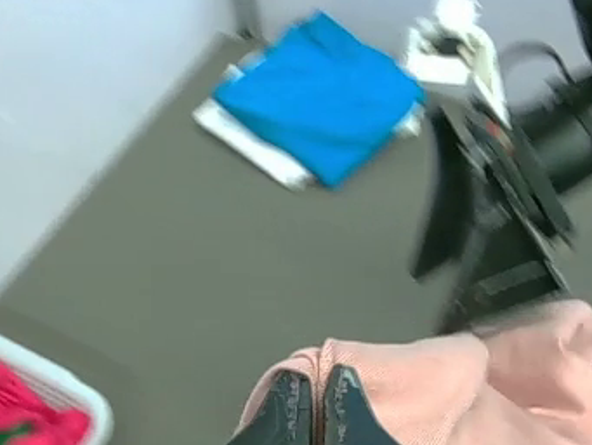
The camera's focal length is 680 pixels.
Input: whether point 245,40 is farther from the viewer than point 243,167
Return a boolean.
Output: True
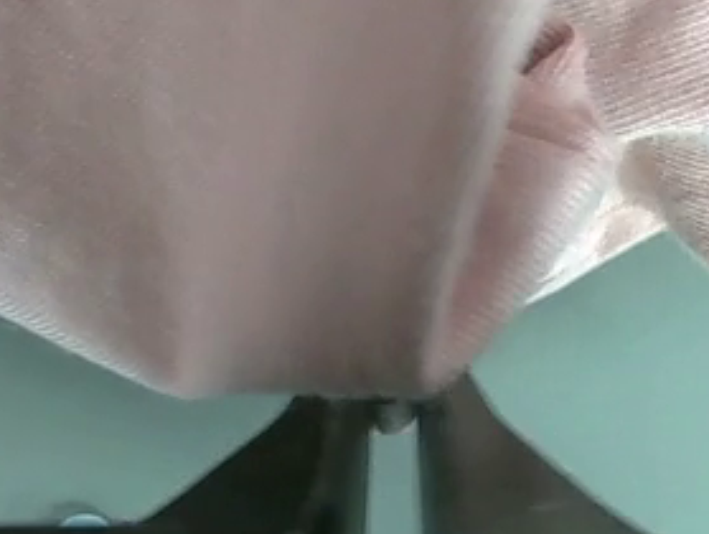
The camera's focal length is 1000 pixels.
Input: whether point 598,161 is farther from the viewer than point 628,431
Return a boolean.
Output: False
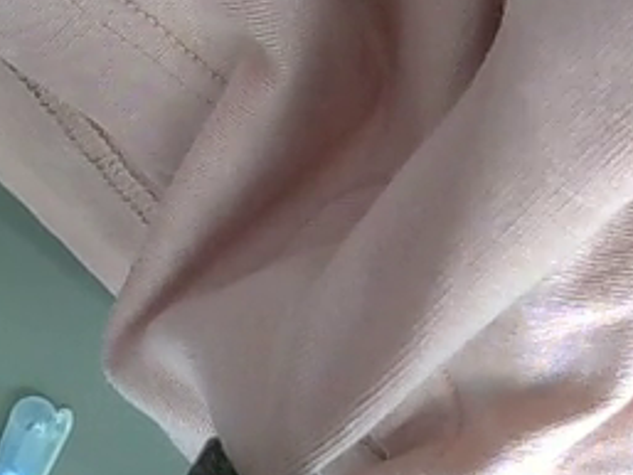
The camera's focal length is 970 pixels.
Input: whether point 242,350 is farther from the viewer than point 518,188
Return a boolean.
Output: True
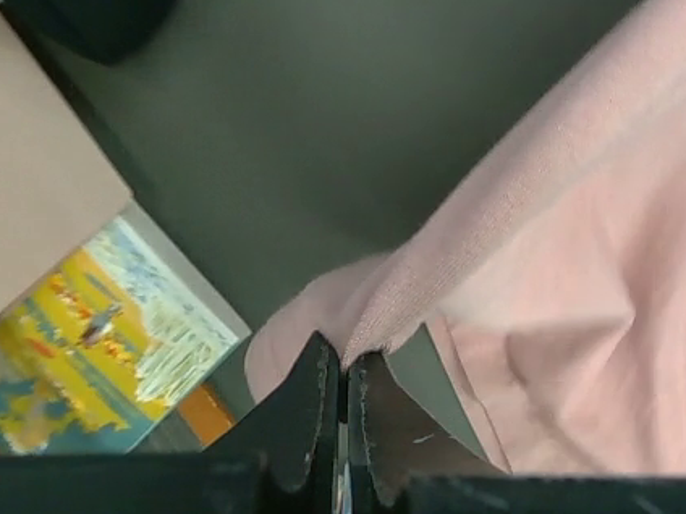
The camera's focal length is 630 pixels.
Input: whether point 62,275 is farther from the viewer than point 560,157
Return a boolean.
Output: True
